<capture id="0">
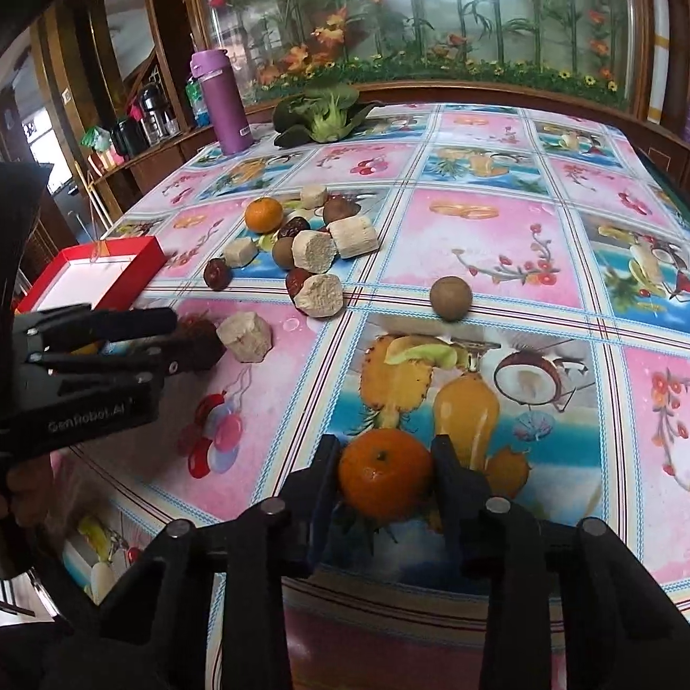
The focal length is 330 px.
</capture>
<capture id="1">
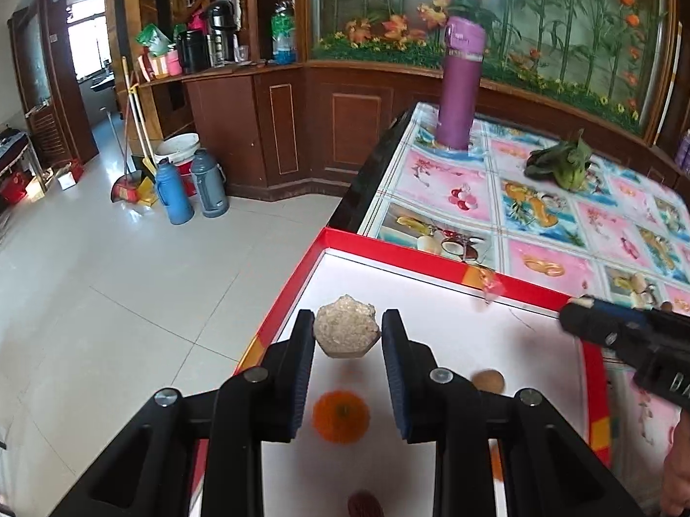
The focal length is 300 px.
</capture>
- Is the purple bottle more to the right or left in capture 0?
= left
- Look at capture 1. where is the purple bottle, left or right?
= right
